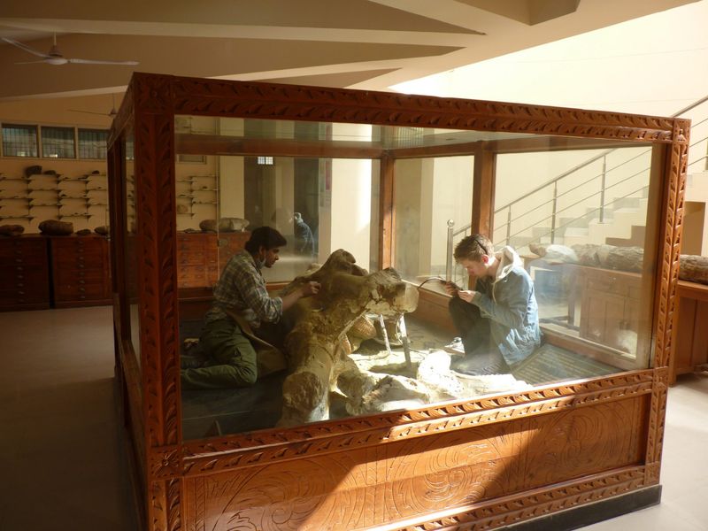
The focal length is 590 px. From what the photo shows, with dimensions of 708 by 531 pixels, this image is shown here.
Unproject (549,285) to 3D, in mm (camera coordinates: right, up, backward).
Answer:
(969, -99, -2906)

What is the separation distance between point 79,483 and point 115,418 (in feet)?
3.29

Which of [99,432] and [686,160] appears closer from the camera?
[686,160]

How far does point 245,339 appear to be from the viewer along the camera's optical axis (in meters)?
2.54

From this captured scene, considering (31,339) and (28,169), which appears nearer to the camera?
(31,339)

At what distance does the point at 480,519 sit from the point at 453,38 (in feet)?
15.3

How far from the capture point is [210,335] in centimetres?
240

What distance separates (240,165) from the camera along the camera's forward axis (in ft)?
8.00

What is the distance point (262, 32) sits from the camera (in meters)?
5.44

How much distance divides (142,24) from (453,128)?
375 centimetres

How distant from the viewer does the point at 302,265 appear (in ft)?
8.89

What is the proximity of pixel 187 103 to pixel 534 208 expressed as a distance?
1.73 meters

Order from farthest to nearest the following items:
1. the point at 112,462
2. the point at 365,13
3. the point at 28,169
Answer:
the point at 28,169
the point at 365,13
the point at 112,462

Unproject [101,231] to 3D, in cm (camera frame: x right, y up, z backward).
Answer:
(-363, 49, -841)

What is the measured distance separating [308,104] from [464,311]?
1.36 metres

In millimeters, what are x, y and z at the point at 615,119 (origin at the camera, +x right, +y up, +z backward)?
(1229, 688, -2750)

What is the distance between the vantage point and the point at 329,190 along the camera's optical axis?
112 inches

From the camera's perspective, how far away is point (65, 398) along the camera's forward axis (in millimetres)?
4734

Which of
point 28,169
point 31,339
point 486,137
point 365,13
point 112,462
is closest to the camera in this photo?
point 486,137

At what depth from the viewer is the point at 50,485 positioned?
10.9 feet

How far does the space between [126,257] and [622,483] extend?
3.01 m

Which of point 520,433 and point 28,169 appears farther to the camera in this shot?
point 28,169

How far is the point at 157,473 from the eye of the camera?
2.09 m
